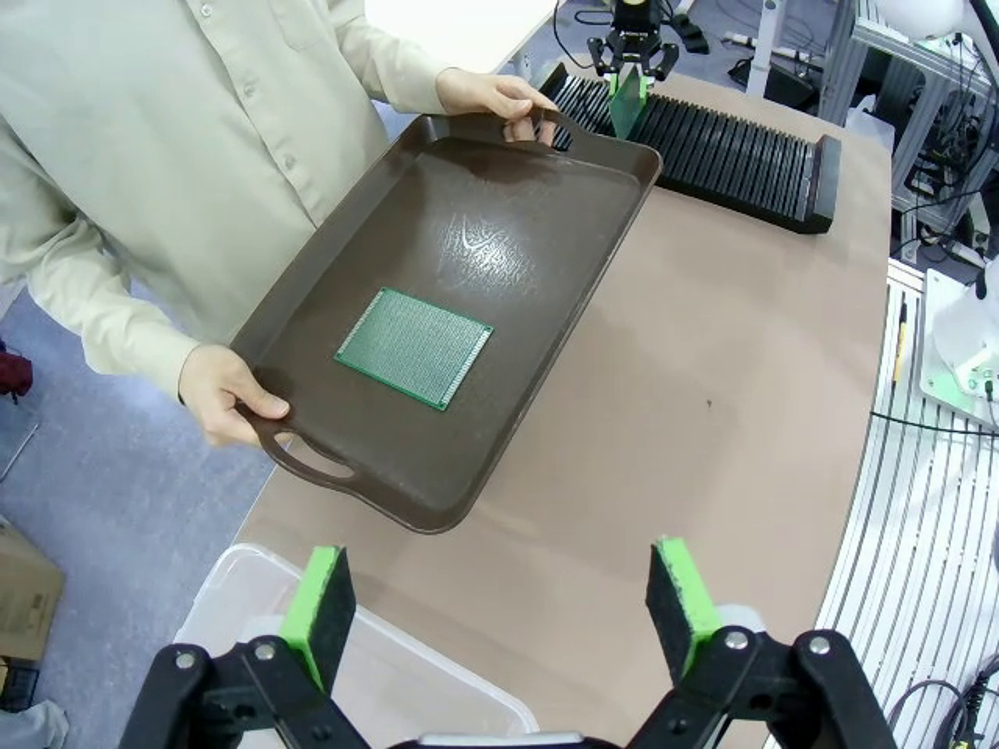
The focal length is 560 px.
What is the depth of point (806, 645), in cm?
9.1
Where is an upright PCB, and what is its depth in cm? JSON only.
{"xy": [628, 102], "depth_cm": 71.1}
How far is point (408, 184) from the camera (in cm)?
58.3
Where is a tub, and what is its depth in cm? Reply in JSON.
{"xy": [405, 687], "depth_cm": 48.8}
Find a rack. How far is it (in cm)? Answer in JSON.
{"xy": [734, 158], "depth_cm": 69.5}
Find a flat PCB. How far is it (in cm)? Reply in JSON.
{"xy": [414, 345], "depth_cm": 48.8}
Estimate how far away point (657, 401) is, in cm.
58.2
